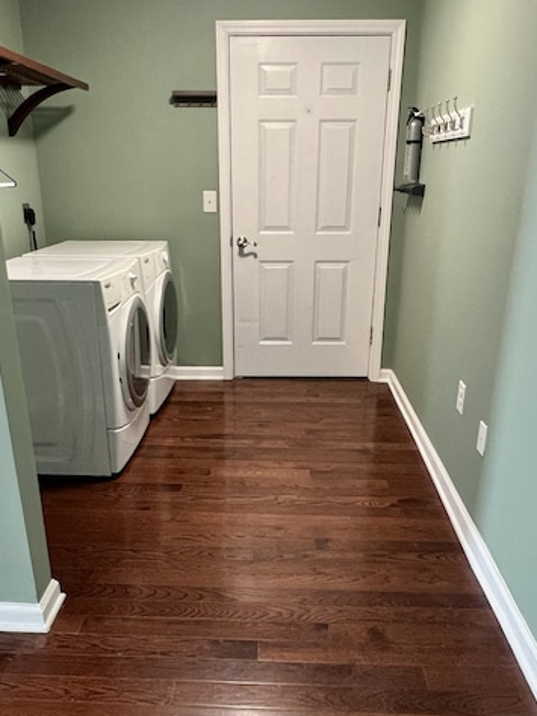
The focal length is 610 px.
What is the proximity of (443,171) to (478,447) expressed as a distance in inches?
51.5

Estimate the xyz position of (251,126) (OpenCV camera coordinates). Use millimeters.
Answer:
(-98, -1284, 3577)

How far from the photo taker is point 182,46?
347cm

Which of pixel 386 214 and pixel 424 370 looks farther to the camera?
pixel 386 214

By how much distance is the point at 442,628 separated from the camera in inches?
69.7

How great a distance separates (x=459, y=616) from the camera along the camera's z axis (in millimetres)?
1826

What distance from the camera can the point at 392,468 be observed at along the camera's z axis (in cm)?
279

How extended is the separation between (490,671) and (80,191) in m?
3.22

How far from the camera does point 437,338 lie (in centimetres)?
280

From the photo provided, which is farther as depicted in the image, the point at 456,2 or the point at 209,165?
the point at 209,165

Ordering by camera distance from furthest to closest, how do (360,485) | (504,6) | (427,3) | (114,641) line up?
(427,3) → (360,485) → (504,6) → (114,641)

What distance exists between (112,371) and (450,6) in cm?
215

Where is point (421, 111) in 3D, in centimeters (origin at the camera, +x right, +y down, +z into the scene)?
(79, -127, 334)

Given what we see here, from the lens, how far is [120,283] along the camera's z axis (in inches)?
106

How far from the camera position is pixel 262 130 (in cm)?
358

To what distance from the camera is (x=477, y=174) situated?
2.31m

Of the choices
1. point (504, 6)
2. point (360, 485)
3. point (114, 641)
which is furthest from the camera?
point (360, 485)

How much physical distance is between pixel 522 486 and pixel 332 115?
2525mm

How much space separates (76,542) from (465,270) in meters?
1.79

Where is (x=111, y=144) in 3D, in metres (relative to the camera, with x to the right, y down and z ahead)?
(-0.91, -1.20, 3.61)

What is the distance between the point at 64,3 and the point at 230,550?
9.87 ft

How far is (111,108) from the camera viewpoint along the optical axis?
3.56 m

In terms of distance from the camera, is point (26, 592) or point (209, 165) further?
point (209, 165)
